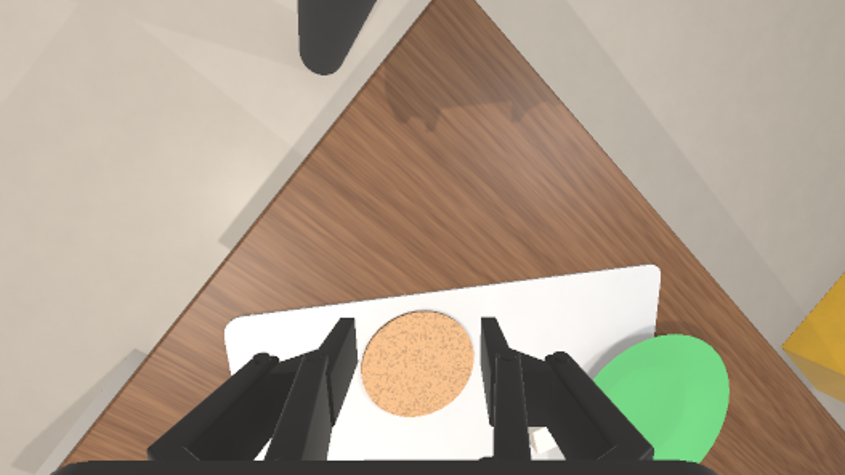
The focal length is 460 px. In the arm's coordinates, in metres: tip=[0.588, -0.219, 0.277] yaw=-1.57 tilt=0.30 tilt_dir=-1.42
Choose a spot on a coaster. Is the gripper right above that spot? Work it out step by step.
Coaster: at (417, 363)
Where the gripper would land: (354, 228)
Error right in the picture ≈ 0.048 m
Error up in the picture ≈ -0.125 m
Picture right, in the arm's axes = (cos(yaw), sin(yaw)) = (cos(-1.57), sin(-1.57)) = (0.001, -1.000)
Picture up, in the arm's axes = (-sin(yaw), cos(yaw)) = (1.000, 0.001)
Move = error right × picture right + error up × picture up = 0.048 × (0.001, -1.000) + (-0.125) × (1.000, 0.001) = (-0.125, -0.048) m
Goal = tip + move = (0.588, -0.219) + (-0.125, -0.048) = (0.463, -0.267) m
Length of the move = √((-0.125)² + (-0.048)²) = 0.134 m
Lined up (within 0.02 m)? 0.134 ≥ 0.02, so no
